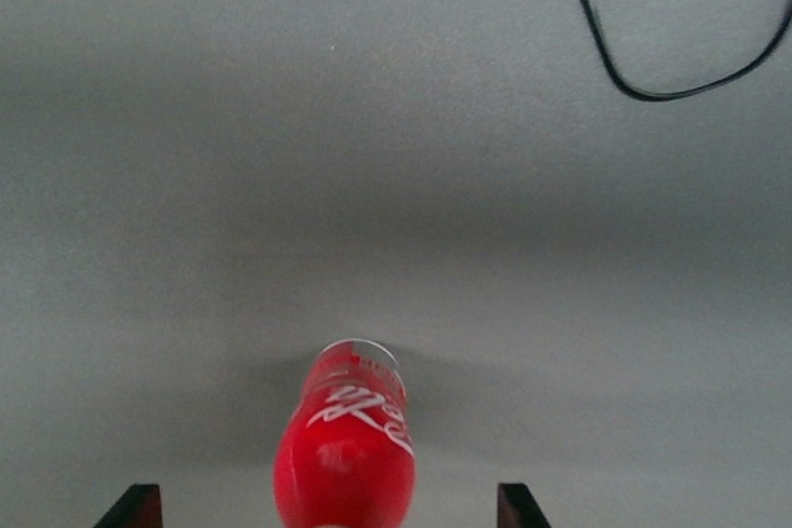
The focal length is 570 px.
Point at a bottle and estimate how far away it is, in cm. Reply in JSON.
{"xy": [343, 469], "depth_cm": 17.8}
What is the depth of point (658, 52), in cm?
28.0
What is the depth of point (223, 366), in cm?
30.9
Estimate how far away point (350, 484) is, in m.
0.175
